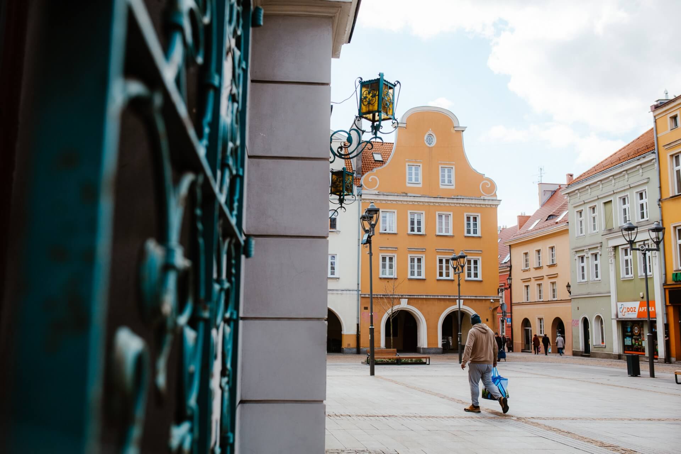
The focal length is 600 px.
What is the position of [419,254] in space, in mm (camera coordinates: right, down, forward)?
(4921, 1728, 37250)

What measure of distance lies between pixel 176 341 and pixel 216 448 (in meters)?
0.93

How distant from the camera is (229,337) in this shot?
231 cm

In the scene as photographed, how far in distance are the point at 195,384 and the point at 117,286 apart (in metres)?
0.60

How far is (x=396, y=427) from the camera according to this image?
889 cm

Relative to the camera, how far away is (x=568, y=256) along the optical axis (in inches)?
1655

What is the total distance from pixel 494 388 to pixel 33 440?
10909mm

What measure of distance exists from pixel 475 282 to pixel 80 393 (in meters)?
38.0

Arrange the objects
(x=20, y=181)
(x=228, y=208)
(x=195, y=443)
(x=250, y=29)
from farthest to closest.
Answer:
(x=250, y=29) > (x=228, y=208) > (x=195, y=443) > (x=20, y=181)

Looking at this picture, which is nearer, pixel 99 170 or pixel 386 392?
pixel 99 170

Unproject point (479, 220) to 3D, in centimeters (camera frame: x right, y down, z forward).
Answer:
(882, -44, 3812)

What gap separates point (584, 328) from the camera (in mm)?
38188

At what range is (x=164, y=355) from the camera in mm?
926

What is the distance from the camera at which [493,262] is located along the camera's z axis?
37.8 metres

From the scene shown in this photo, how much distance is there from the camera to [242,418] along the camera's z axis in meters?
3.91

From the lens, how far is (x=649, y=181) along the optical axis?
3150 centimetres

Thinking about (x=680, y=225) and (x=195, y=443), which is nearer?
(x=195, y=443)

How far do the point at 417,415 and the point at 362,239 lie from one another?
2564 centimetres

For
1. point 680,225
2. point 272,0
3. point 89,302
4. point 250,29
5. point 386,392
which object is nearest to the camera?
point 89,302

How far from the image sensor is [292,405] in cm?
400

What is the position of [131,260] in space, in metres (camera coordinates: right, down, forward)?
(-0.30, 0.05, 0.85)

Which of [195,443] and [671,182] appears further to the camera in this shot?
[671,182]

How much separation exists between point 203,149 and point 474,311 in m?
37.2
